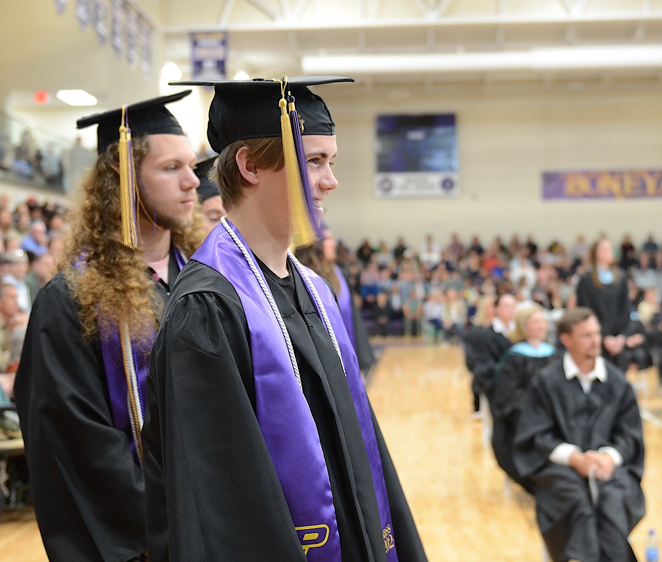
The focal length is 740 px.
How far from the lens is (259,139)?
1.49 m

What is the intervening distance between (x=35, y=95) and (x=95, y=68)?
3946 mm

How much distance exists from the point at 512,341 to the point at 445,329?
34.0ft

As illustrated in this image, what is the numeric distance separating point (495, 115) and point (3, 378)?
17.3m

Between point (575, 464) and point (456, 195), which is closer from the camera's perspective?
point (575, 464)

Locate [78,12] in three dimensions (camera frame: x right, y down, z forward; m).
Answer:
(-3.13, -3.33, 9.20)

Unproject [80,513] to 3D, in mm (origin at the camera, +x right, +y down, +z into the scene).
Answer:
(-637, 591, 1890)

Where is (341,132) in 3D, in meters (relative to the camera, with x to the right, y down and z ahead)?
(0.29, -4.11, 20.64)

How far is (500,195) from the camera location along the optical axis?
68.0 feet

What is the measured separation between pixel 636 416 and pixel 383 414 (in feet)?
16.9

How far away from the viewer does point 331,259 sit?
14.2ft

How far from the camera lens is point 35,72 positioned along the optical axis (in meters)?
13.3

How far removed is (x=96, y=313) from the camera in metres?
1.97

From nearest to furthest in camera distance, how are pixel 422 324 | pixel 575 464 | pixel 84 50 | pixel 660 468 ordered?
pixel 575 464, pixel 660 468, pixel 84 50, pixel 422 324

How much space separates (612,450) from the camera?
395 centimetres

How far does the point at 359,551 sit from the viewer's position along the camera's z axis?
1.41m

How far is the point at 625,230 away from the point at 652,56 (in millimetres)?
6997

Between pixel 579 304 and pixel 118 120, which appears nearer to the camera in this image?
pixel 118 120

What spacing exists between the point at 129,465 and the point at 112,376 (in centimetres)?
24

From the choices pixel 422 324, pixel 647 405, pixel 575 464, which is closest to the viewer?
pixel 575 464

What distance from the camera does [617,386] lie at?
13.7 feet

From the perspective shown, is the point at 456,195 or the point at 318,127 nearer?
the point at 318,127

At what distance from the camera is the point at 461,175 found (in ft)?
68.2
